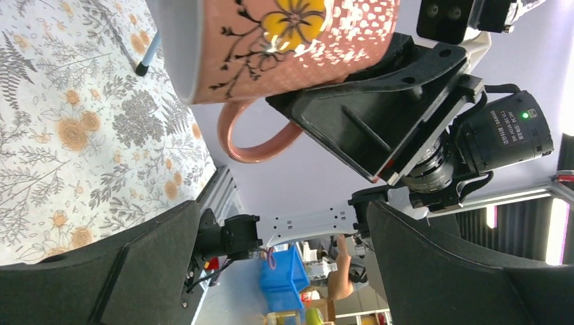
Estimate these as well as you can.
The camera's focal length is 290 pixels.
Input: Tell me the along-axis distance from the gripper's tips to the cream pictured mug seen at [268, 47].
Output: 1.6 centimeters.
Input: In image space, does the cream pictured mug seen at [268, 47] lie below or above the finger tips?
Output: Above.
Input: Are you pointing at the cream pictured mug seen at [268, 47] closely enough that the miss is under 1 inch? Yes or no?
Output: No.
